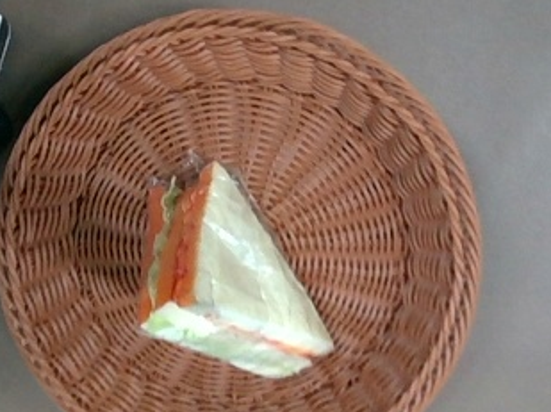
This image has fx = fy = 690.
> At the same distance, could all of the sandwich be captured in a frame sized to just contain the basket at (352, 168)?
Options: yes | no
yes
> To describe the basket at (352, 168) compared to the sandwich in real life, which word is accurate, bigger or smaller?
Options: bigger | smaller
bigger
